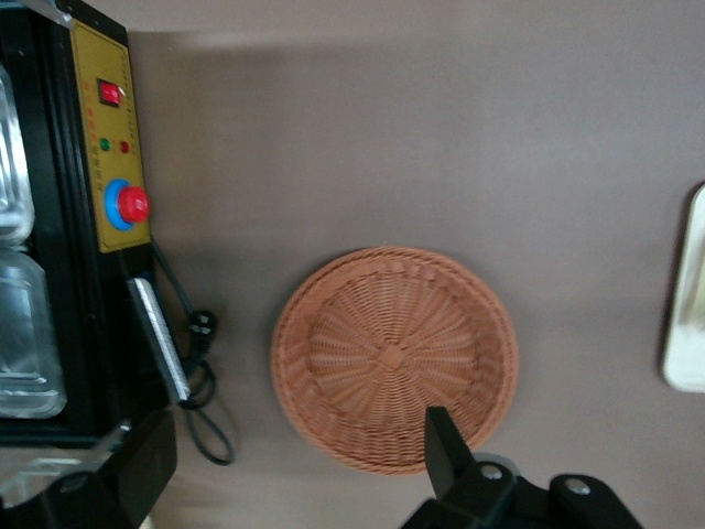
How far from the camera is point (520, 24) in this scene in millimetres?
479

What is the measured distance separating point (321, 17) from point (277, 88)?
9.5cm

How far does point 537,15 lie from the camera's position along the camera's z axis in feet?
1.562

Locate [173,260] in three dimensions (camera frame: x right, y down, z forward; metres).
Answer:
(-0.241, -0.013, 0.564)

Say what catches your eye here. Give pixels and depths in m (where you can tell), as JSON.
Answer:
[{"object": "black control box", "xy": [109, 155], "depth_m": 0.463}, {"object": "cable", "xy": [199, 387]}]

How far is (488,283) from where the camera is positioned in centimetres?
53.9

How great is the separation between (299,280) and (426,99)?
271mm

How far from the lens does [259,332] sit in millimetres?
575

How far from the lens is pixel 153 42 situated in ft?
1.680

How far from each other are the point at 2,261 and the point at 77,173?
143 mm

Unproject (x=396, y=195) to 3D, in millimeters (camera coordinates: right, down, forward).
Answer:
(50, -92, 526)

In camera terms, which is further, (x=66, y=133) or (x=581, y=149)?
(x=581, y=149)

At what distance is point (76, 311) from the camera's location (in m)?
0.444

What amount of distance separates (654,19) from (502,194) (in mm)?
242

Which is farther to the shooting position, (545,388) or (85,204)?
(545,388)

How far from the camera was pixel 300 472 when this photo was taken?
61.5 cm

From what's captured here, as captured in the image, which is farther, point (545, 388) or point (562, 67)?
point (545, 388)

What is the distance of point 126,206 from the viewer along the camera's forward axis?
470 mm
